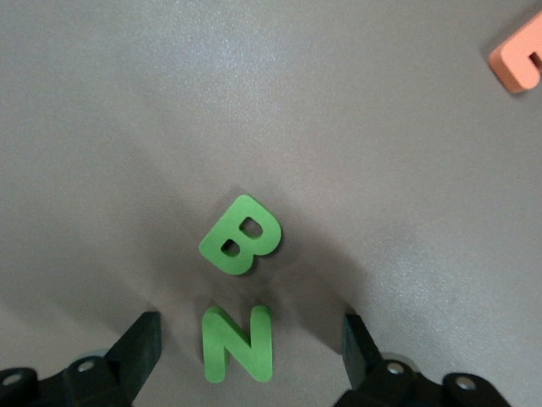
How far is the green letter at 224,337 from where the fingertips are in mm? 29
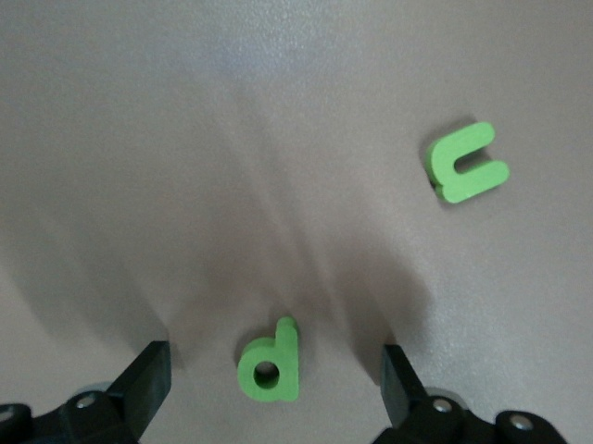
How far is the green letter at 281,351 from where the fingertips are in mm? 27
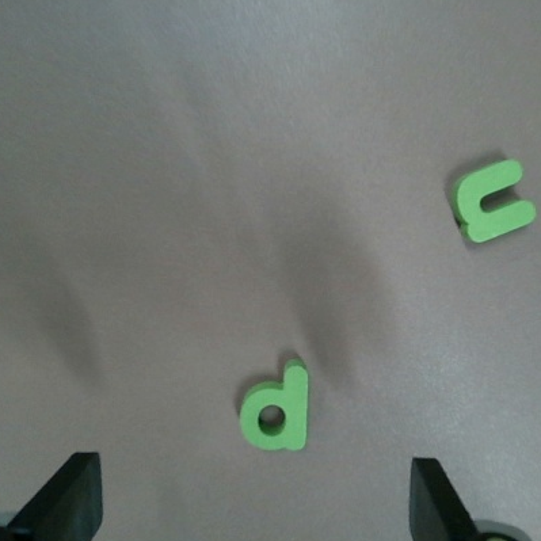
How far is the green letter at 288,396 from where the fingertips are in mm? 38
